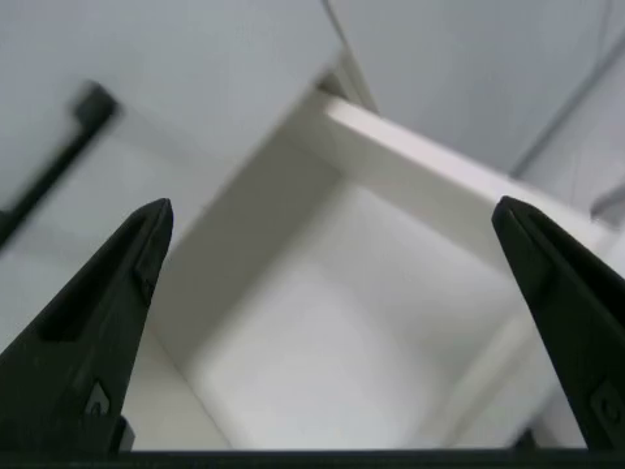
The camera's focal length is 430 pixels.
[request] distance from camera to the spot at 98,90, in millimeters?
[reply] around 219 millimeters
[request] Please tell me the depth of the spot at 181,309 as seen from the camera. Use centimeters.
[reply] around 54.0 centimeters
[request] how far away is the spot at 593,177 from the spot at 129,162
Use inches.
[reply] around 30.5 inches
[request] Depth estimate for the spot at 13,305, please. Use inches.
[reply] around 9.8 inches
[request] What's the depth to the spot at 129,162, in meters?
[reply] around 0.250 meters
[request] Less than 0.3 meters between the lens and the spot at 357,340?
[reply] no
